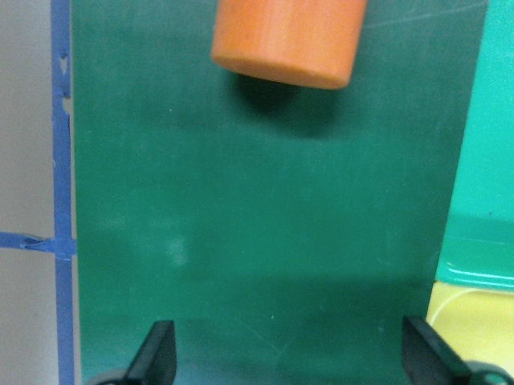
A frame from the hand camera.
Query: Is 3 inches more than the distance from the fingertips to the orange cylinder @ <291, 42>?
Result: Nope
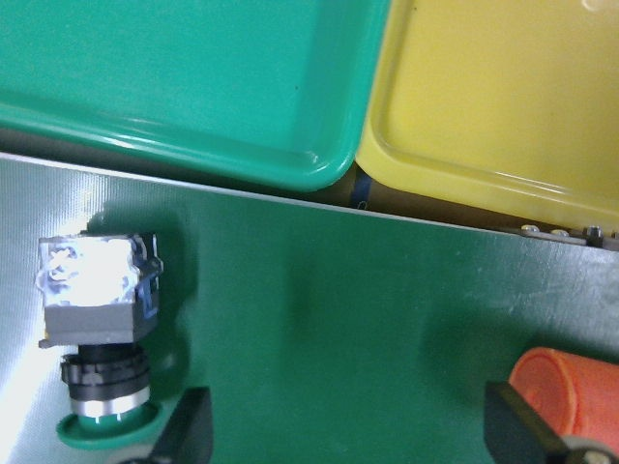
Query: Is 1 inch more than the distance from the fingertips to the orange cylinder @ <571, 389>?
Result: Nope
